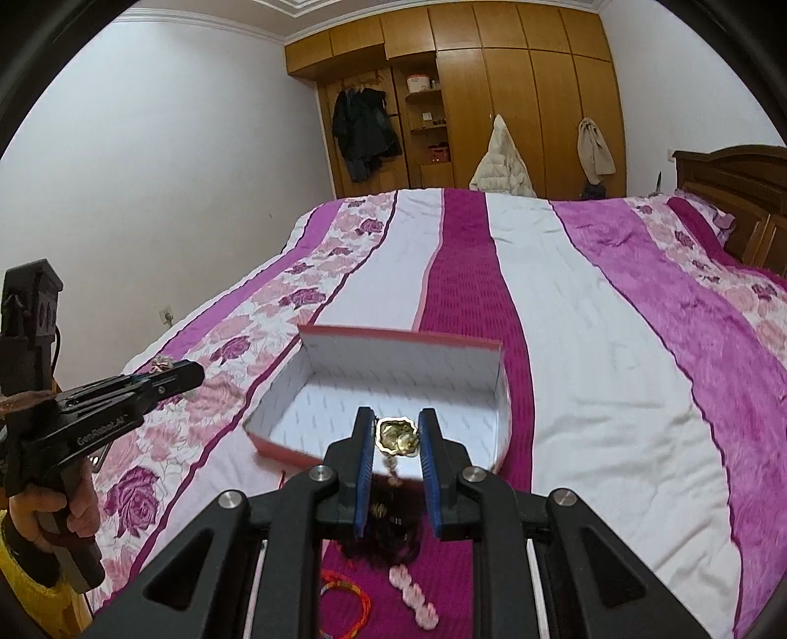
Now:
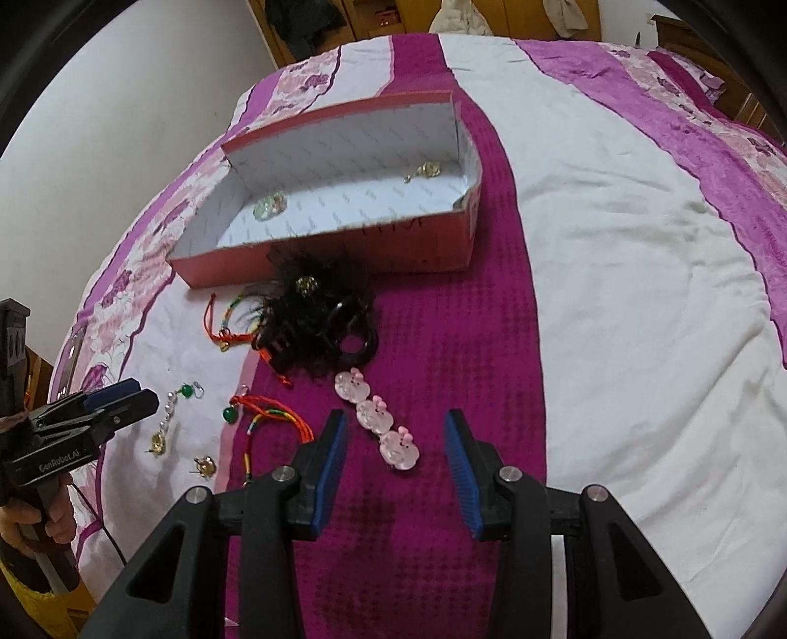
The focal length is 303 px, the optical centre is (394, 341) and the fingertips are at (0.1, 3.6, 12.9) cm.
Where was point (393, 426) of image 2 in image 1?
[424, 603]
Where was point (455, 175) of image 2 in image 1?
[490, 407]
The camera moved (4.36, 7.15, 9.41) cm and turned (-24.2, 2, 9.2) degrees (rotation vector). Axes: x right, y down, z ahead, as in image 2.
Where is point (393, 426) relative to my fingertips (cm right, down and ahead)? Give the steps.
Match in image 1: (424, 603)
Lens distortion: too large to triangulate
Estimated depth ≈ 14.7 cm
Right of the camera ≈ 0.0 cm
Down from the camera ≈ 4.3 cm
From the fingertips = (right, down, depth) - fingertips = (0.0, 4.3, 14.7) - (0.1, 3.6, 12.9) = (-0.1, 0.7, 1.8) cm
If I closed now, would that point be between the fingertips? no
